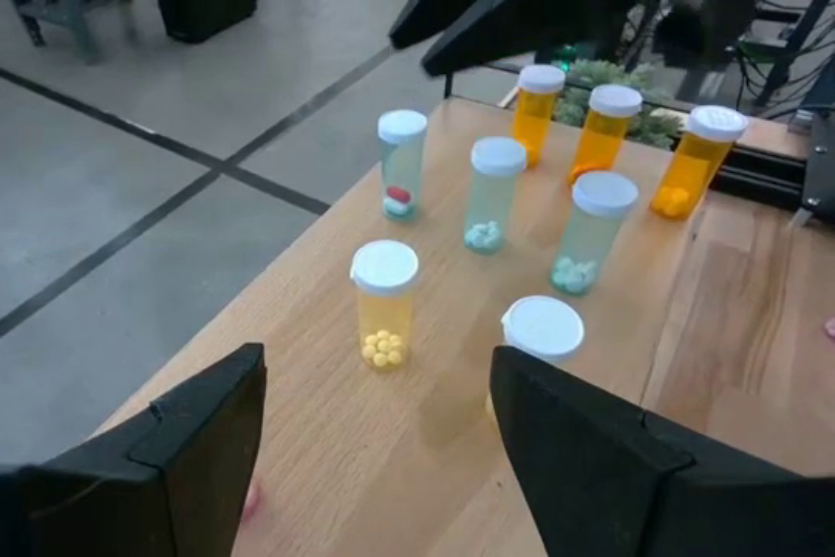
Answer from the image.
grip width for the yellow bottle located at (x=716, y=126) - 3 cm.
